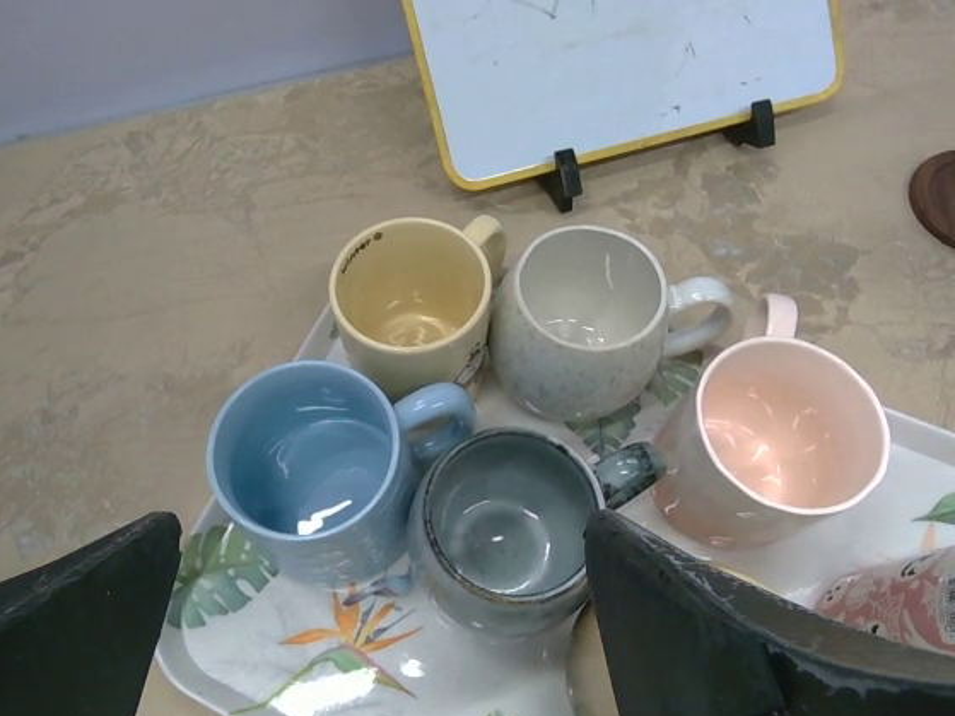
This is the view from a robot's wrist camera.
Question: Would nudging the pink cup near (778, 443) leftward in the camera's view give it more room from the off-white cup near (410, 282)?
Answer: No.

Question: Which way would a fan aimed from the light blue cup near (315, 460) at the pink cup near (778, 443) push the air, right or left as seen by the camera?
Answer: Right.

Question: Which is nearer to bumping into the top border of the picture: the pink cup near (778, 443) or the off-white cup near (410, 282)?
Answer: The off-white cup.

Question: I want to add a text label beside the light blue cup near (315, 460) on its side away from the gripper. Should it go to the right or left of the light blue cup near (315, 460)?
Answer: Left.

